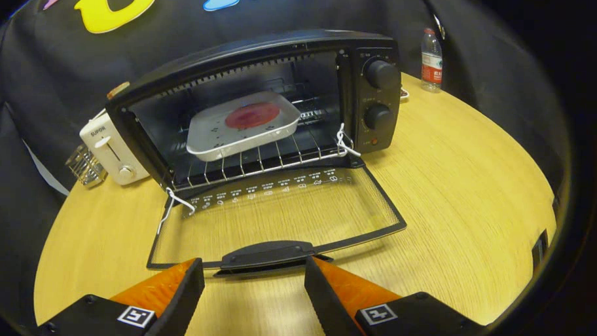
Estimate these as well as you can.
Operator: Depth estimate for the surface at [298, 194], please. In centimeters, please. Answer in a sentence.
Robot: The surface at [298, 194] lies at roughly 26.0 centimeters from the camera.
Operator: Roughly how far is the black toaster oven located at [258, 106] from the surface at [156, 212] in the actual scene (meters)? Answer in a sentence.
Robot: Taking depth into account, the black toaster oven located at [258, 106] and the surface at [156, 212] are 0.235 meters apart.
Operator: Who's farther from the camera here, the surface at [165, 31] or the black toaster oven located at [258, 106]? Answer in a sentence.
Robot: Depth comparison of the surface at [165, 31] and the black toaster oven located at [258, 106]: the farther is the surface at [165, 31].
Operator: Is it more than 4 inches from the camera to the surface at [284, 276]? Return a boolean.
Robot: true
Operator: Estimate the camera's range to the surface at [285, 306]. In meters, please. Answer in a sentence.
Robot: The distance between the lens and the surface at [285, 306] is 0.159 meters.
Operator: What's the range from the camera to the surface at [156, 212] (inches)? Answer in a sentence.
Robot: Relative to the camera, the surface at [156, 212] sits at a depth of 10.3 inches.
